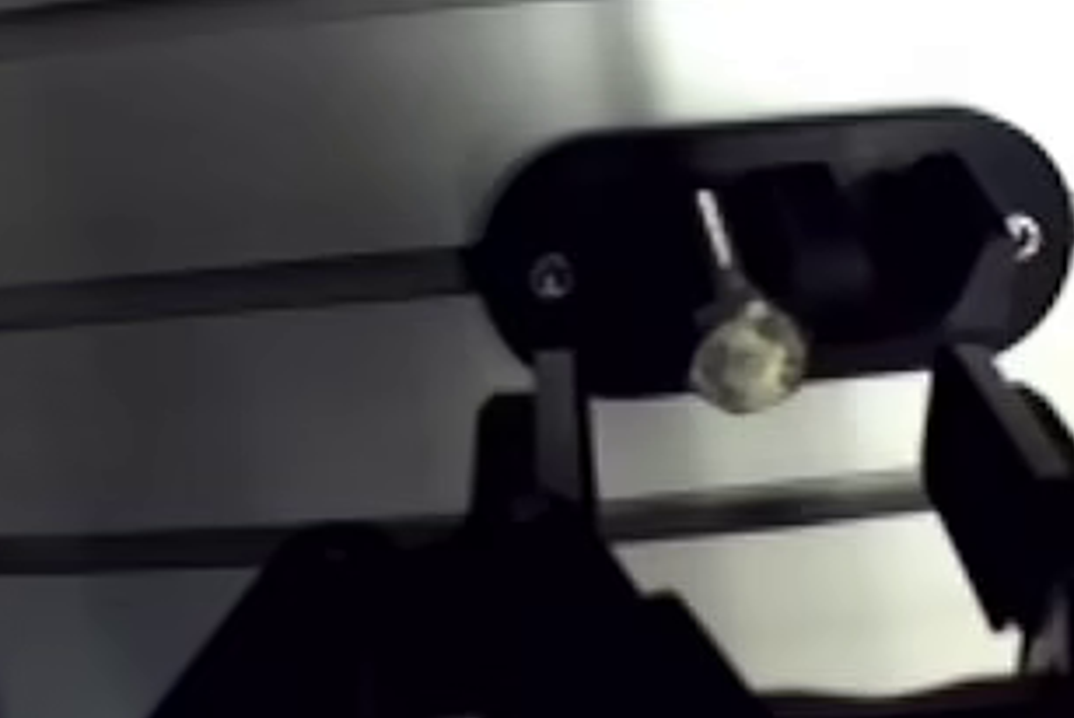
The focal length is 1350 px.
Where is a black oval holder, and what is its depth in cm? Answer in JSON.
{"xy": [575, 264], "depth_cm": 22.6}
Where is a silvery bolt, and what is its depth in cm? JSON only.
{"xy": [739, 341], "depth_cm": 18.6}
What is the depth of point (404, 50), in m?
0.226
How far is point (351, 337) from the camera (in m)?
0.238
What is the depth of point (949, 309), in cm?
22.3
